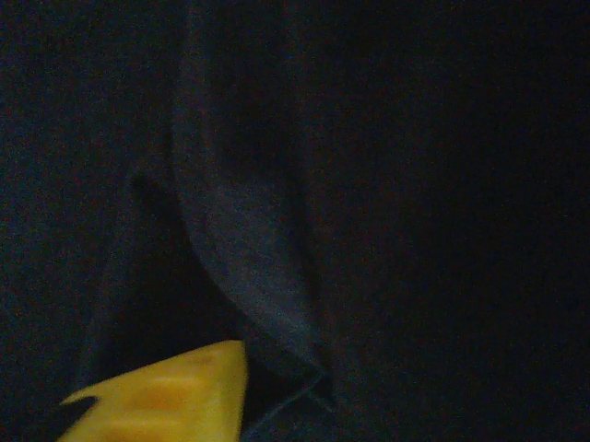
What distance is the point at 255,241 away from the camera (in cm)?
9.6

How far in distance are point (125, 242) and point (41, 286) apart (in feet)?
0.092

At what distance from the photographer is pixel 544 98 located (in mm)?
79

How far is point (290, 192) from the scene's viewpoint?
9.2 centimetres

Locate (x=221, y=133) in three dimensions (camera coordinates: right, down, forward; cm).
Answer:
(-1.7, -2.3, 9.2)

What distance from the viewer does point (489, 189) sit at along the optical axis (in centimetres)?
8.2

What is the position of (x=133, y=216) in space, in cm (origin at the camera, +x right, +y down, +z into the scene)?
(-4.2, -0.1, 9.7)

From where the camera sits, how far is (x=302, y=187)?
0.091 m

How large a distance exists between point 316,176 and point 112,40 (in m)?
0.064

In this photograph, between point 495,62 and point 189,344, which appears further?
point 189,344

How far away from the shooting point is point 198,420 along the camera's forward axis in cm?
5.8

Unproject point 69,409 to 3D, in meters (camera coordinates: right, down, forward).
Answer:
(-0.036, 0.031, 0.059)

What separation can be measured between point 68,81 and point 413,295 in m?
0.102

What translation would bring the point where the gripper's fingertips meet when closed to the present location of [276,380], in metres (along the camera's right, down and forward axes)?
(-0.005, 0.009, 0.008)

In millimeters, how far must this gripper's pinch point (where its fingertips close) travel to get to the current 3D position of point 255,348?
13

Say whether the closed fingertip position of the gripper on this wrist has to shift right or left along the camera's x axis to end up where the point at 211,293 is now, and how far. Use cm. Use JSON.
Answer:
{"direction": "left", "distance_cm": 2.3}

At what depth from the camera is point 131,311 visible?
0.097 meters

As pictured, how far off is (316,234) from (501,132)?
0.158 feet

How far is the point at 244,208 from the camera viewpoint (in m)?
0.095

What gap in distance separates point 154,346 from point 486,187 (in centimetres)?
9.4

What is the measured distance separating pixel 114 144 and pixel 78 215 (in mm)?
22

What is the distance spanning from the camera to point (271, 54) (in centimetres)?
8.8
